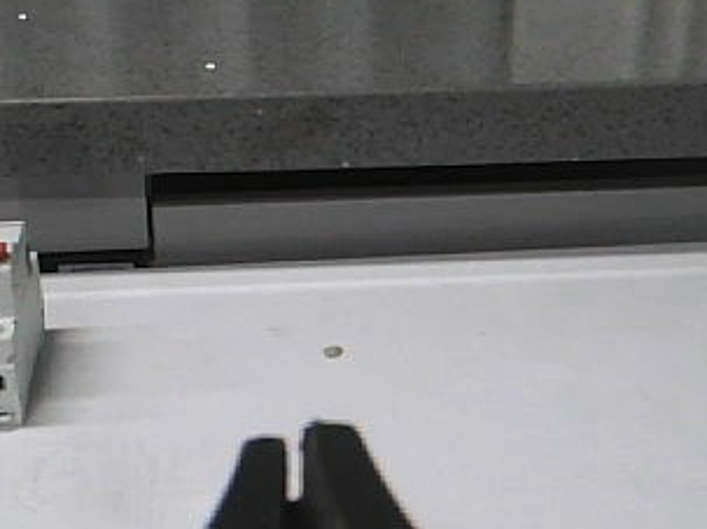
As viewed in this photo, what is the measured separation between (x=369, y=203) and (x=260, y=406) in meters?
0.158

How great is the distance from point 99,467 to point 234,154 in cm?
17.8

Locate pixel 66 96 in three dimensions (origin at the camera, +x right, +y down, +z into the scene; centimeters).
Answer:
(-13.8, -8.0, 54.1)

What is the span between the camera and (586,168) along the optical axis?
0.619 m

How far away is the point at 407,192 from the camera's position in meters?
0.606

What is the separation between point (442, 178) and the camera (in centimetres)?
61.2

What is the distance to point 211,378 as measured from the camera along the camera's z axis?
50.2 centimetres

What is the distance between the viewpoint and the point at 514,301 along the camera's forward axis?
56.9cm

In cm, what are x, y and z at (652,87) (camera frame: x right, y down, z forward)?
(14.5, -8.7, 56.6)

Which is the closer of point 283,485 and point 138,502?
point 283,485

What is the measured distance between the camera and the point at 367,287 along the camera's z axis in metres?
0.579

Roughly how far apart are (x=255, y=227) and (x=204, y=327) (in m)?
0.079

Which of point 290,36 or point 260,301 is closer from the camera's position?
point 260,301

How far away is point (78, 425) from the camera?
46.7cm

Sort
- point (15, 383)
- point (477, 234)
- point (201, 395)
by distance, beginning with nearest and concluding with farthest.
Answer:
point (15, 383) → point (201, 395) → point (477, 234)

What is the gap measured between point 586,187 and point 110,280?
0.253m

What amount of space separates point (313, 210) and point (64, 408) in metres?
0.181

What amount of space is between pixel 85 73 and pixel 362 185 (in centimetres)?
15.5

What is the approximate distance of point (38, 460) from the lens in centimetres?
44.6

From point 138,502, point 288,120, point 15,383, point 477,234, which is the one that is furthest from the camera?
point 477,234

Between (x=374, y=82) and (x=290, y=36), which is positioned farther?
(x=290, y=36)

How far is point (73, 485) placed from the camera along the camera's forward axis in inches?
17.06

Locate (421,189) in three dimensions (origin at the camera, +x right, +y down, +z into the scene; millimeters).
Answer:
(36, -40, 608)
